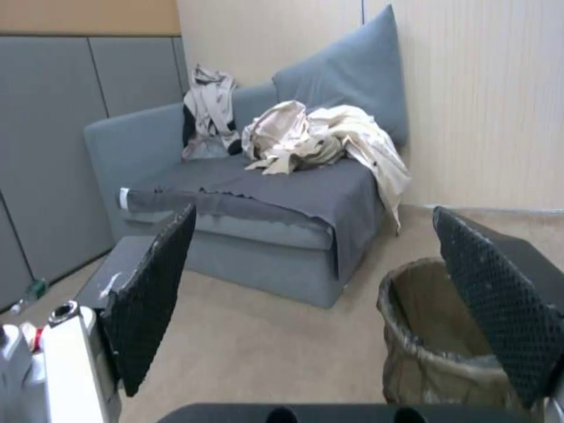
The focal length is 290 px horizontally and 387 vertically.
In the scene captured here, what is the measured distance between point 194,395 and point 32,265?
1167 mm

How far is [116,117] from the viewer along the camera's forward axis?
5.071ft

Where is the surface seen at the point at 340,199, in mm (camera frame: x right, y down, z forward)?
(178, -36, 884)

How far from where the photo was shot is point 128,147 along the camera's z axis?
5.165 ft

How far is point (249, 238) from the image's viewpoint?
1017 millimetres

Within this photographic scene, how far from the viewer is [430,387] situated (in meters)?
0.41

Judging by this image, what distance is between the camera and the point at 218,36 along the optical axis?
177.0cm

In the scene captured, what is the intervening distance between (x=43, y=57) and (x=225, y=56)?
90.4 cm

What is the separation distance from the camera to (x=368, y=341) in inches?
31.98

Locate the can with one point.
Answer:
(434,341)

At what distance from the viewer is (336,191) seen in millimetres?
926

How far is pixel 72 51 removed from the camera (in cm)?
144.7

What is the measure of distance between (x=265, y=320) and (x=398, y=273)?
512 millimetres

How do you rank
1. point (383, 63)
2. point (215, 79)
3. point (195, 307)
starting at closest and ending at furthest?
point (195, 307) → point (383, 63) → point (215, 79)

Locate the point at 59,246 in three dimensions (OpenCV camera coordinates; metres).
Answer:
(-1.139, 0.119, 1.465)

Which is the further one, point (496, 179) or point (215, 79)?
point (215, 79)

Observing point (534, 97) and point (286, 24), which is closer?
point (534, 97)

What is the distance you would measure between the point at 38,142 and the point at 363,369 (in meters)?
1.61
